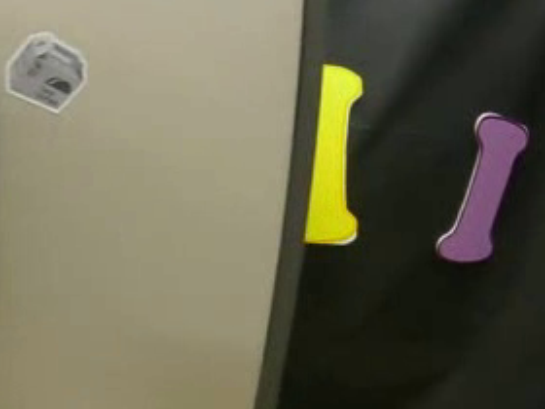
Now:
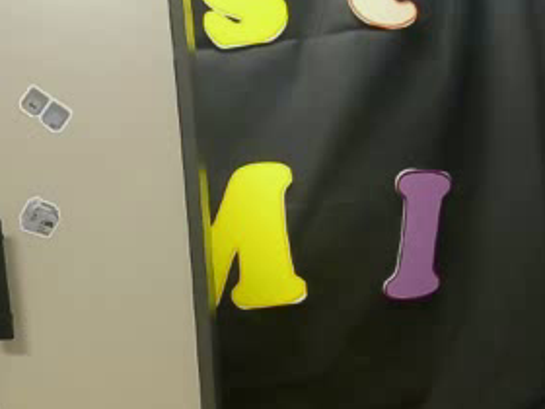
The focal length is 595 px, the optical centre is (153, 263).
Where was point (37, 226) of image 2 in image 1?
[41, 89]
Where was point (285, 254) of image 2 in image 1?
[341, 182]
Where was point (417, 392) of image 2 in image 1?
[440, 370]
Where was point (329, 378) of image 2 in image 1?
[359, 338]
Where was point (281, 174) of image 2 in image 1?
[352, 83]
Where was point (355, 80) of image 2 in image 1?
out of view
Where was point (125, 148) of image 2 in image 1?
[214, 0]
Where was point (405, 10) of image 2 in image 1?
out of view
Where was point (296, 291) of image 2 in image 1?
[346, 230]
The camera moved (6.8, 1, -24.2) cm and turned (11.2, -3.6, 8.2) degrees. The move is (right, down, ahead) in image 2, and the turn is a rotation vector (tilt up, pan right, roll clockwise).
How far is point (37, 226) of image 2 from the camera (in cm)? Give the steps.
Same point in image 1: (41, 89)
Lens distortion: too large to triangulate
Depth ≈ 62.9 cm
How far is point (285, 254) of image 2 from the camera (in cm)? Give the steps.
Same point in image 1: (341, 182)
Lens distortion: too large to triangulate
Depth ≈ 115.2 cm
